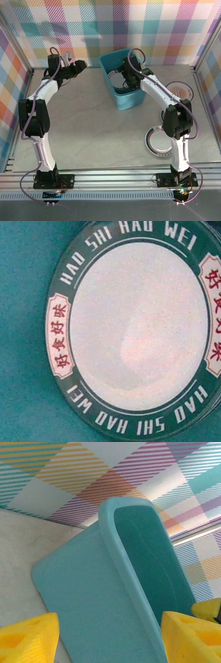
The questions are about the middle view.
Operator: what is distance between the spot at (14,408) and the spot at (175,362)
In millimetres, please. Just the number.
Robot: 132
Operator: Distance of the spot at (137,326) from the lens (millimetres)? Just the number.
Robot: 257
Operator: I'd like the distance from the camera to the spot at (170,263). In millimetres, please. Just the number.
Robot: 234
Operator: What's the camera's distance to the spot at (68,439) (millimetres)? Just the number.
Robot: 240
